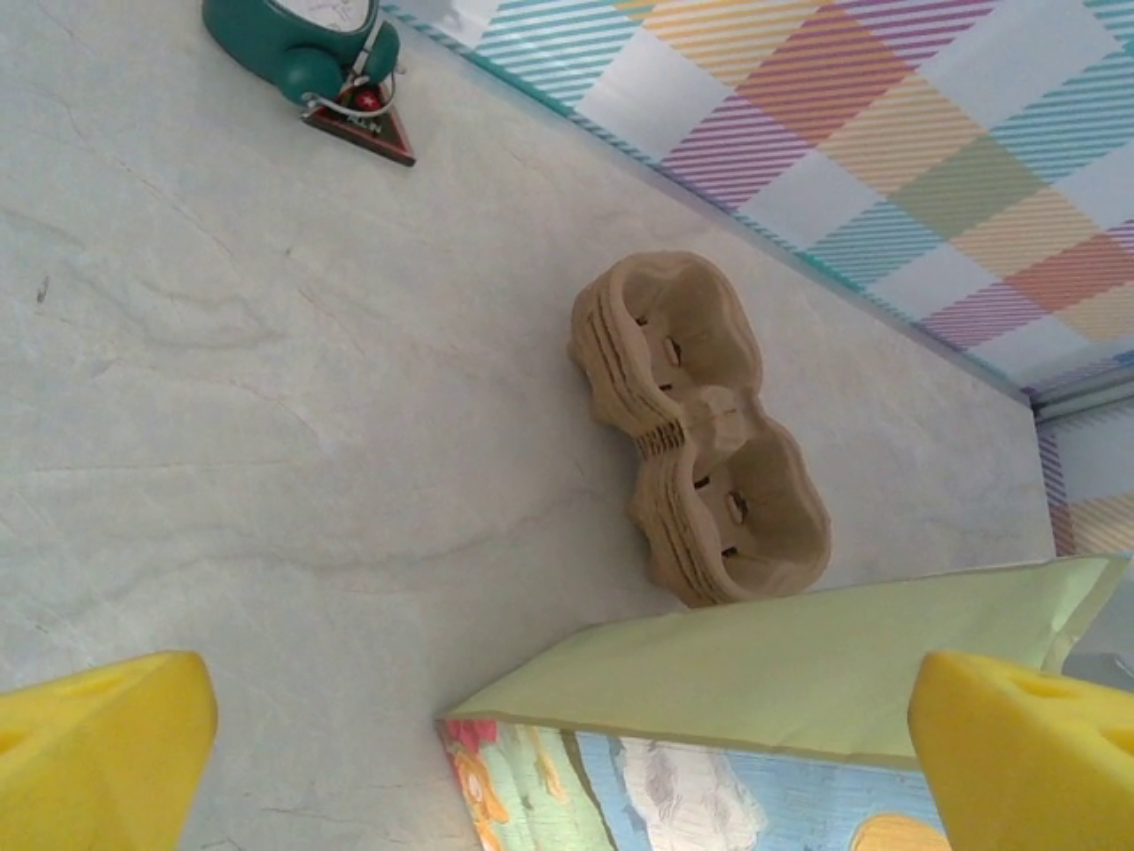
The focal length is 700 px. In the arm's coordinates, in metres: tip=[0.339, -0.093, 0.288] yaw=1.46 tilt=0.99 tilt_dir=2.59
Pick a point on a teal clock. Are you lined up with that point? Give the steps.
Teal clock: at (312, 48)
Where the gripper would land if lowered vertically: (228, 715)
Gap right in the picture ≈ -0.021 m (measured parallel to the ground, though from here the point appears right of the landing spot)
Gap up in the picture ≈ 0.335 m
Picture right, in the arm's axes = (cos(yaw), sin(yaw)) = (cos(1.46), sin(1.46)) = (0.111, 0.994)
Picture up, in the arm's axes = (-sin(yaw), cos(yaw)) = (-0.994, 0.111)
Move = gap right × picture right + gap up × picture up = -0.021 × (0.111, 0.994) + 0.335 × (-0.994, 0.111) = (-0.335, 0.016) m
New position = tip + move = (0.339, -0.093) + (-0.335, 0.016) = (0.004, -0.077) m
Distance to move = √((-0.335)² + 0.016²) = 0.335 m
Lined up (within 0.02 m)? 0.335 ≥ 0.02, so no
